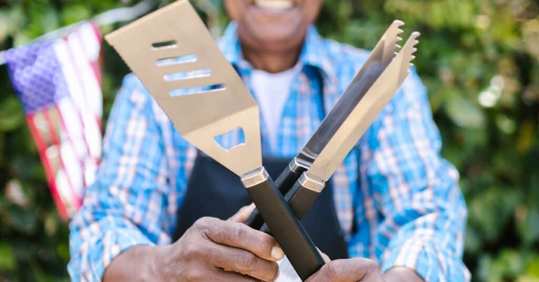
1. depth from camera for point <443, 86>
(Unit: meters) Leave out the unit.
2.15
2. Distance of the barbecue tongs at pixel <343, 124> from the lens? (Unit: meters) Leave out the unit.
1.05
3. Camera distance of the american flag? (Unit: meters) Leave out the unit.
1.89
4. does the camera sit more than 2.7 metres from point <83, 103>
No
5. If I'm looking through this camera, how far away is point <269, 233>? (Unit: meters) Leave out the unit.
1.08
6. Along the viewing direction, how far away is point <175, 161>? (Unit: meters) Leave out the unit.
1.55
